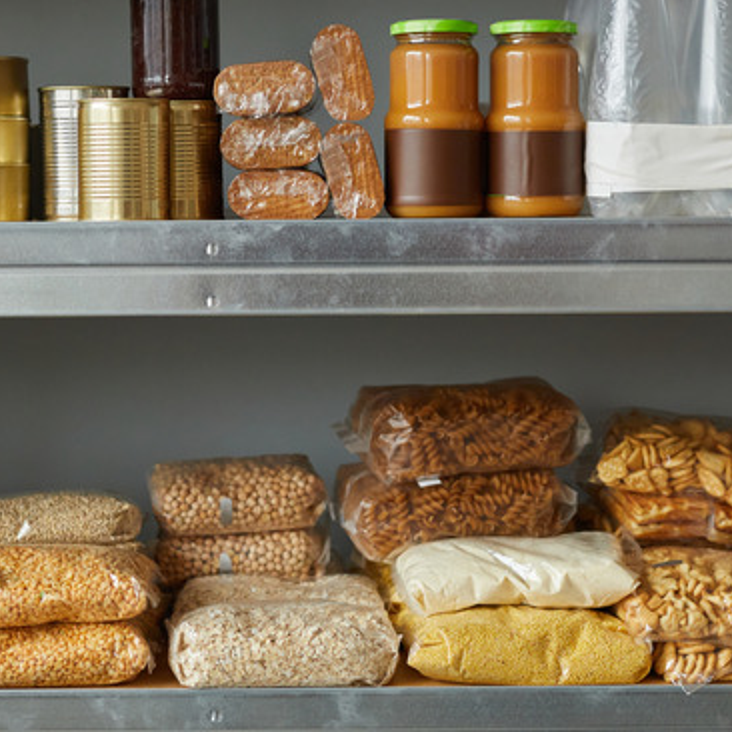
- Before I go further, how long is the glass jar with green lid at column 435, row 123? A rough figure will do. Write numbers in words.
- sixteen centimetres
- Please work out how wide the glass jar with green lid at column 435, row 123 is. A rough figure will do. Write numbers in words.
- eight centimetres
